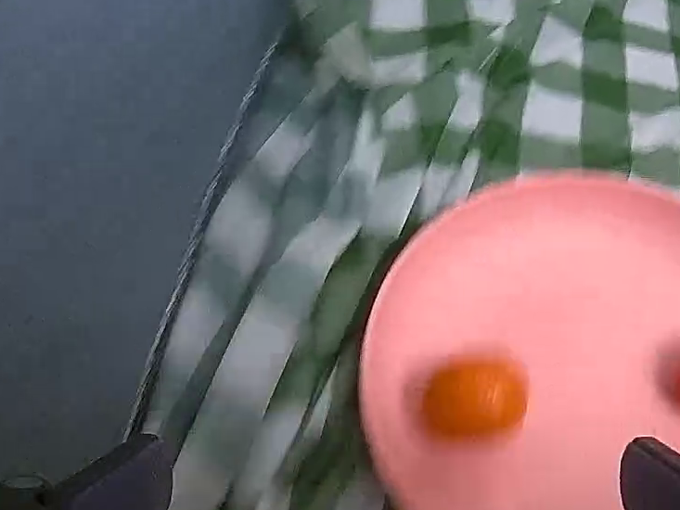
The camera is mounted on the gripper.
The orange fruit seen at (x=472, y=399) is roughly 3.8 centimetres across.
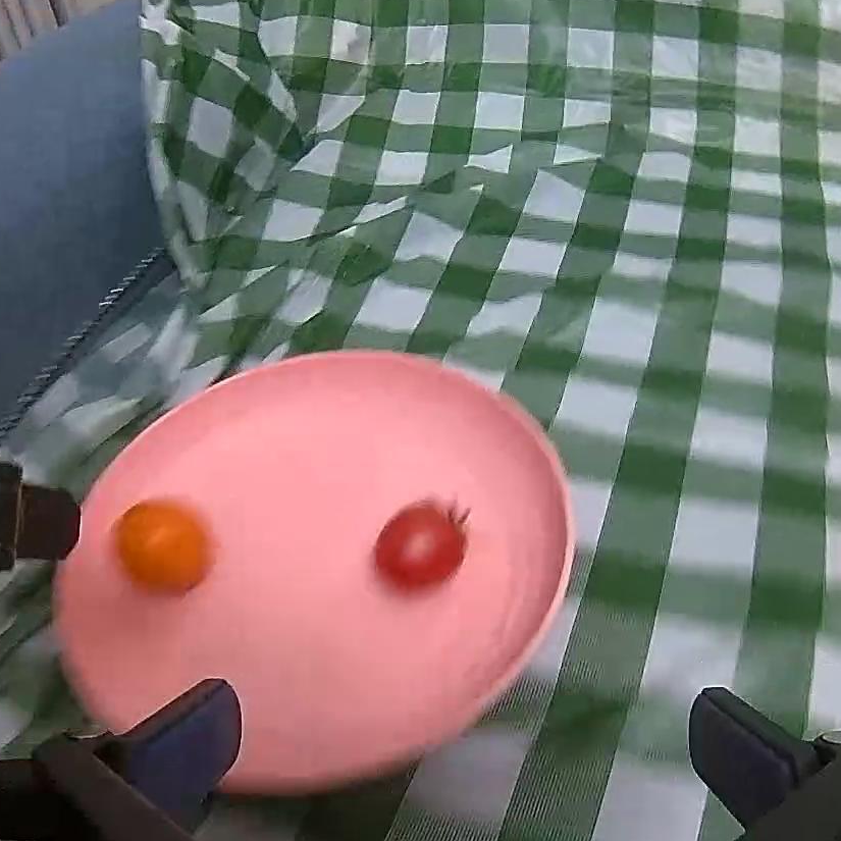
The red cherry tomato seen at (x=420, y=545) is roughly 3.2 centimetres across.
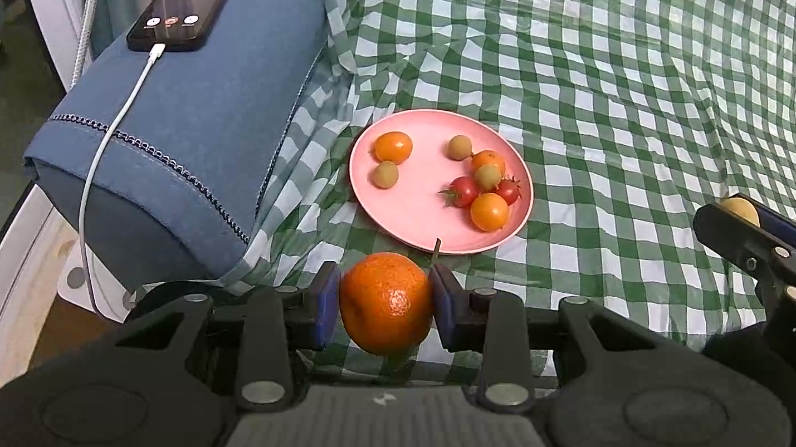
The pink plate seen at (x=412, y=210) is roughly 19.9 centimetres across.
